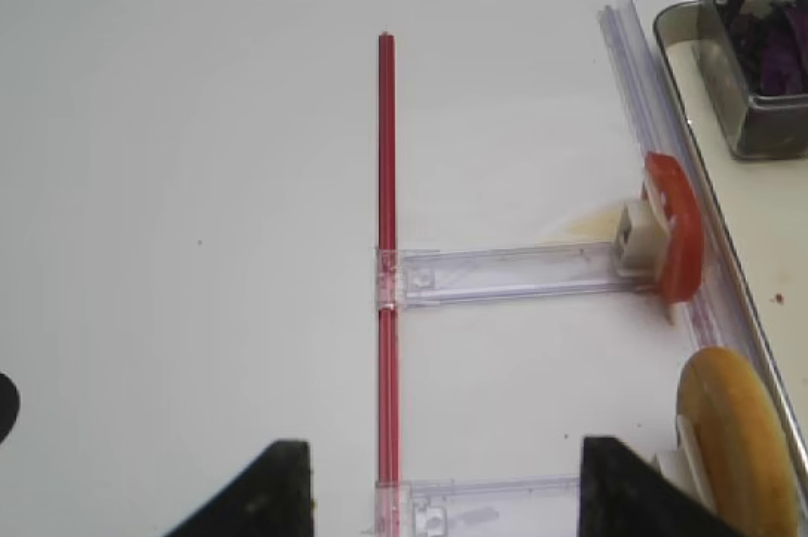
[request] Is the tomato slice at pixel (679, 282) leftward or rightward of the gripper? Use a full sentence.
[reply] In this image, the tomato slice at pixel (679, 282) sits on the gripper's right.
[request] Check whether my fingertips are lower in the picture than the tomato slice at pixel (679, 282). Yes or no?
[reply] Yes.
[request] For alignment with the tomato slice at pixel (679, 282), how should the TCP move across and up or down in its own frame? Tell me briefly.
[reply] Shift 12.2 centimetres to the right and 4.5 centimetres down.
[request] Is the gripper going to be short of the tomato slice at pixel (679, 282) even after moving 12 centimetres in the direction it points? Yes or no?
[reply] yes
